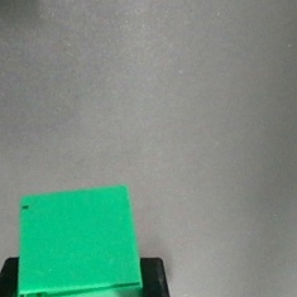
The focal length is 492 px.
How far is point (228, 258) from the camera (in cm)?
39.9
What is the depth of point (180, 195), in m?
0.317
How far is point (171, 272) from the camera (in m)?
0.399
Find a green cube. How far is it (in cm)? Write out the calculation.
Location: (78, 262)
Edge pixels: (18, 271), (138, 263)
Size in pixels = √((138 − 18)² + (271 − 263)²) = 120 px
Physical size ≈ 3.3 cm
Distance from the camera = focal length × physical size ÷ size in pixels = 492 × 3.3 ÷ 120 = 13.5 cm
